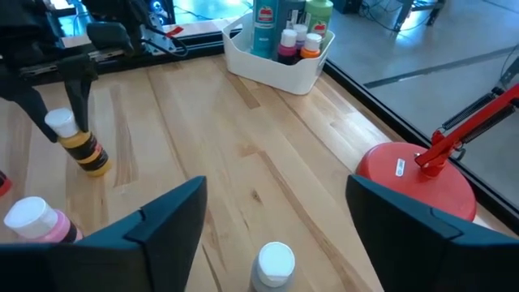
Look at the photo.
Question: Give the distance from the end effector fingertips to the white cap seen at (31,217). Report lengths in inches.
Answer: Right now, the white cap seen at (31,217) is 8.2 inches from the gripper tips.

